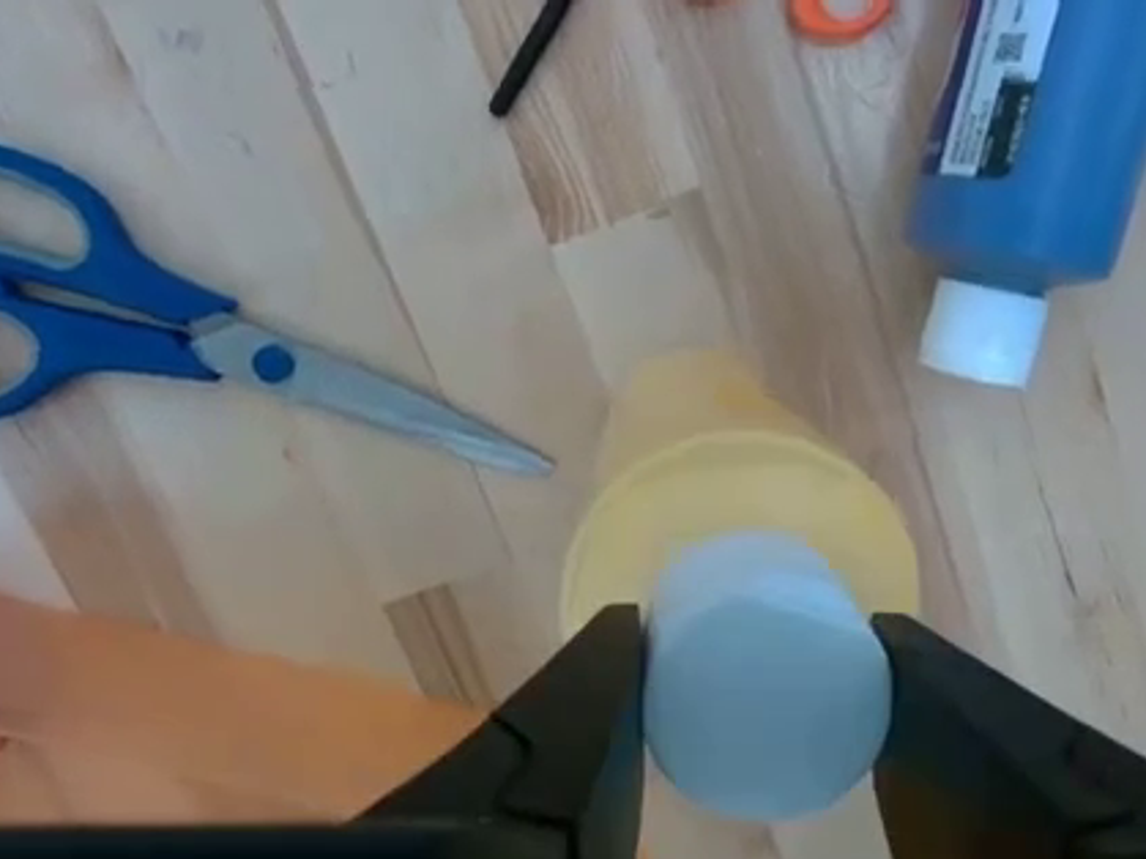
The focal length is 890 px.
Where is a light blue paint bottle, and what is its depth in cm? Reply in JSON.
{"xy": [1062, 77], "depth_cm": 18.6}
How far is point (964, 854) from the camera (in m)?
0.074
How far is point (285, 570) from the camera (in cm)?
26.9
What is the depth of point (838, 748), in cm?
9.2
